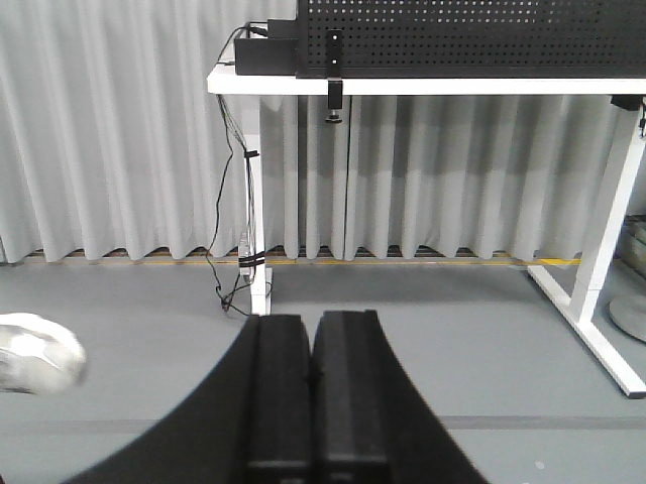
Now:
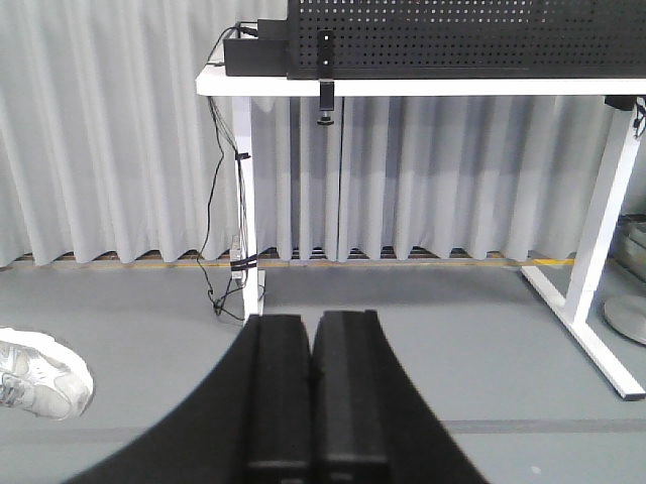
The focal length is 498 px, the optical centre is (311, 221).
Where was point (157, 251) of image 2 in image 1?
[166, 248]
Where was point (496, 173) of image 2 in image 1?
[502, 173]
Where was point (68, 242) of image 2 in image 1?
[78, 239]
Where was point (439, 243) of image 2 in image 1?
[445, 242]
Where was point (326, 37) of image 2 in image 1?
[335, 37]
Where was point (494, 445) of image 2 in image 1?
[498, 441]
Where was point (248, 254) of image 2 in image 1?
[256, 251]
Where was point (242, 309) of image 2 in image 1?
[250, 305]
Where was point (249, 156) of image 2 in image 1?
[258, 154]
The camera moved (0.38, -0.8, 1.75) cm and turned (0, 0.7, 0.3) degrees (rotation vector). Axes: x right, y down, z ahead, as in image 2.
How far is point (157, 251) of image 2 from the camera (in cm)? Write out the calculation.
Match in image 1: (166, 248)
Lens distortion: small
With the camera's turn undone = (166, 248) rotated by (0, -0.7, -0.3) degrees = (160, 249)
Disparity in x = 160 − 157 = 3 px, too small to triangulate
Depth ≈ 200.0 cm
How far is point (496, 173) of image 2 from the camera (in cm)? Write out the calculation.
Match in image 1: (502, 173)
Lens distortion: small
With the camera's turn undone = (502, 173) rotated by (0, -0.7, -0.3) degrees = (495, 172)
Disparity in x = 495 − 496 = -1 px, too small to triangulate
Depth ≈ 185.1 cm
